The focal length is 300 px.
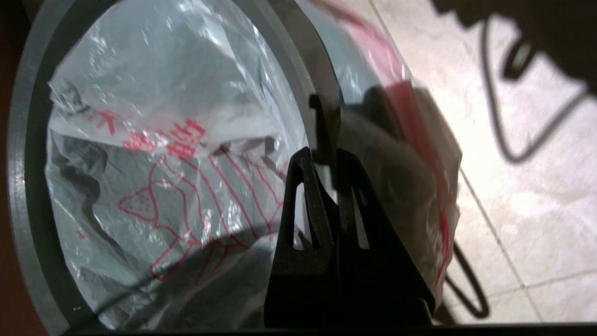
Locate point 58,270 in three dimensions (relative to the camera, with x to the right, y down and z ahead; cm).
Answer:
(-17.1, 7.1, 21.7)

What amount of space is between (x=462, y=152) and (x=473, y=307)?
21.3 centimetres

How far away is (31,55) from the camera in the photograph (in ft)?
0.66

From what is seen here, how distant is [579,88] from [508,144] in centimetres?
9.2

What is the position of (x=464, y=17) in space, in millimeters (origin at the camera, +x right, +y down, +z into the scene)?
(212, -196, 379)

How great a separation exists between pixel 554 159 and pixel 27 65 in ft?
1.70

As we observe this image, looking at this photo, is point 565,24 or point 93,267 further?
point 565,24

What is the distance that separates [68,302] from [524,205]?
1.568 feet

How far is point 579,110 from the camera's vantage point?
345 millimetres

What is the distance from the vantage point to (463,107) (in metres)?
0.39

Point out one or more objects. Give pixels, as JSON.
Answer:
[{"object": "thin white red-printed plastic bag", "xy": [177, 154]}]

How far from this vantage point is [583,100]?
0.34m

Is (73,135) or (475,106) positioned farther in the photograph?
(475,106)

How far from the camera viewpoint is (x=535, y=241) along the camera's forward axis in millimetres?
375

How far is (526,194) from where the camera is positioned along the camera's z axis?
0.37 metres

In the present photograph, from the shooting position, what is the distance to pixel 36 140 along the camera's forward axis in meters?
0.22

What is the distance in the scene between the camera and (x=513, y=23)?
0.36 metres
